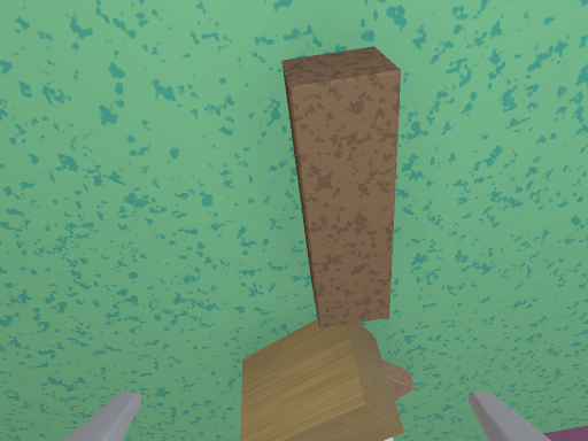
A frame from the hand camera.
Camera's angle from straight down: 37°
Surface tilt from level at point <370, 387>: 90°
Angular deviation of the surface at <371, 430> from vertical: 90°
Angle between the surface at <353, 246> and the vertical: 90°
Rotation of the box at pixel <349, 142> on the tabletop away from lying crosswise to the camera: 83°
